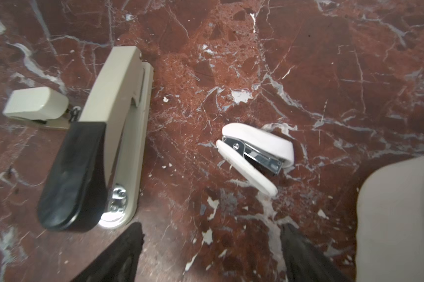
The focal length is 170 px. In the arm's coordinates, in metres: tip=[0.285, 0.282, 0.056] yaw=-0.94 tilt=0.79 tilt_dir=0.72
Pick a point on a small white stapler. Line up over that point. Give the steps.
Small white stapler: pixel (255, 155)
Spot straight below the gripper: (211, 218)
Offset right in the image ≈ 0.036 m
Offset up in the image ≈ 0.046 m
Image right, in the arm's axes = (cos(yaw), sin(yaw)) = (cos(-0.94), sin(-0.94)) = (0.590, -0.808)
Image up, in the arm's axes = (-sin(yaw), cos(yaw)) = (0.808, 0.590)
Move = offset right × image right + offset up × image up = 0.036 × (0.590, -0.808) + 0.046 × (0.808, 0.590) = (0.058, -0.002) m
Target = tip + move = (0.285, 0.282) + (0.058, -0.002) = (0.343, 0.280) m
Length of the move = √(0.058² + (-0.002)²) = 0.058 m
Lined up before moving (within 0.02 m)? 0.058 ≥ 0.02, so no
